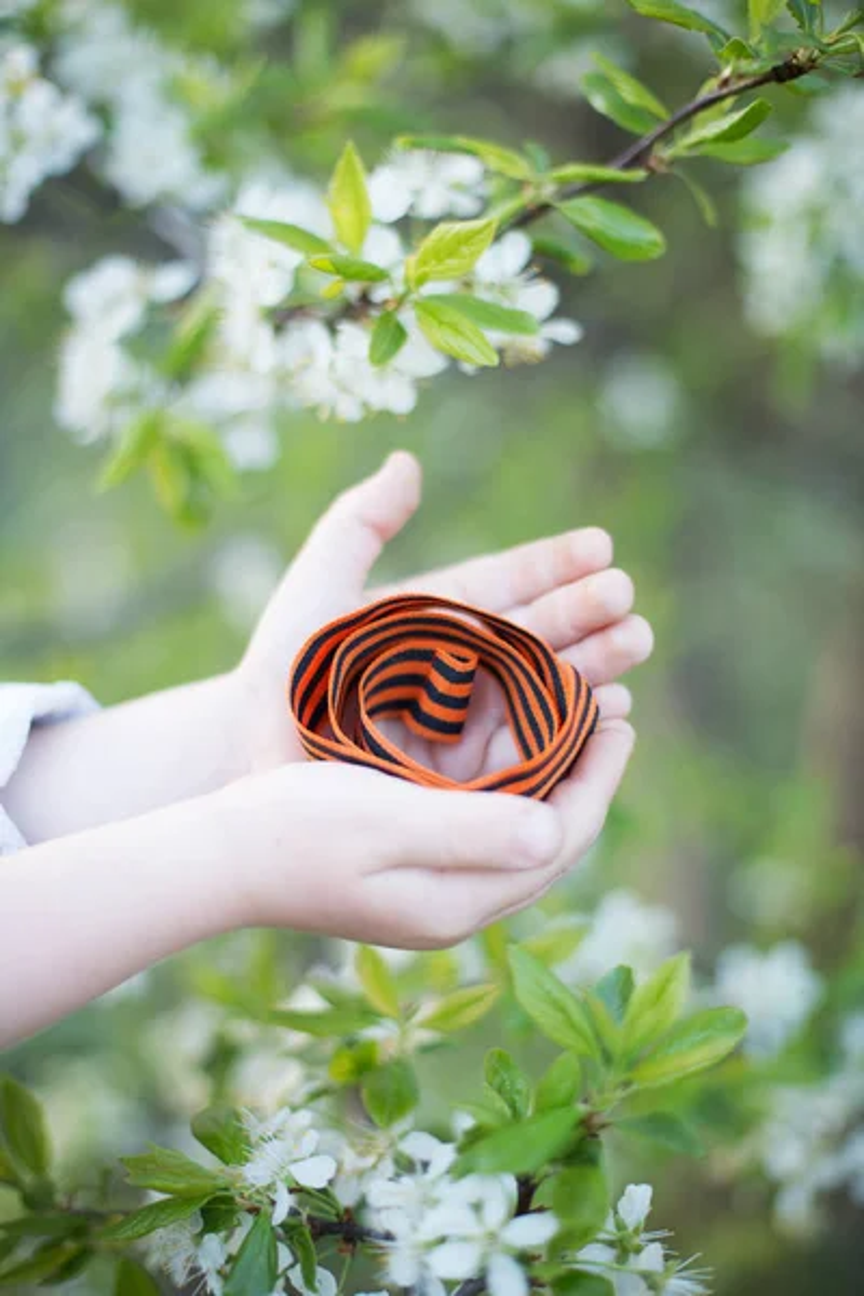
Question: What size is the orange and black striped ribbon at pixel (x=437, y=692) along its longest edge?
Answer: Around 9.3 centimeters.

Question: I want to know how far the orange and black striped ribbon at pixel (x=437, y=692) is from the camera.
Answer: Around 47.8 centimeters.

